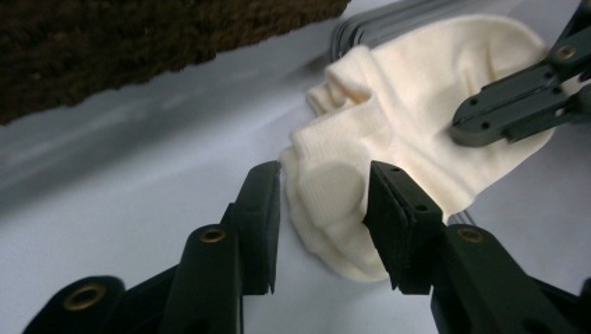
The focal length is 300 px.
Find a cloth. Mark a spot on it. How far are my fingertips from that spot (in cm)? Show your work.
Where the fingertips would meet: at (321, 187), depth ~ 11.4 cm
Cloth: at (388, 98), depth ~ 11.9 cm
Ahead = object depth - fingertip depth = 11.9 - 11.4 = 0.5 cm
Right of the fingertips ~ 2.7 cm
Down from the fingertips ~ -3.5 cm
Total distance = sqrt(ahead**2 + right**2 + down**2) = sqrt(0.5**2 + 2.7**2 + (-3.5)**2) = 4.4 cm
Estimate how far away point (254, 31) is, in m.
0.132
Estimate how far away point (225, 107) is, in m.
0.130
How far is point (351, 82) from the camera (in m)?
0.106
